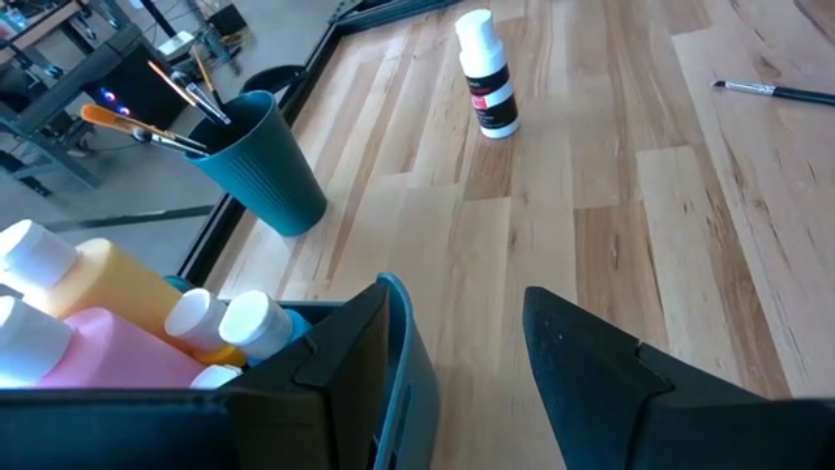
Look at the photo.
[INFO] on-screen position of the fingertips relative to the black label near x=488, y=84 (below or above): Below
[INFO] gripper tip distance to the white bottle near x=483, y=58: 255 millimetres
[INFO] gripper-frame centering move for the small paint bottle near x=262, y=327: Left 80 millimetres, then down 46 millimetres
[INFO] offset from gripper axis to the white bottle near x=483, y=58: Right 36 millimetres, then up 74 millimetres
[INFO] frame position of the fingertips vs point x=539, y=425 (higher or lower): Higher
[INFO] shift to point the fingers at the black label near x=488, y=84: Right 42 millimetres, then up 56 millimetres
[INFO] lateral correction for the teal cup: Left 133 millimetres
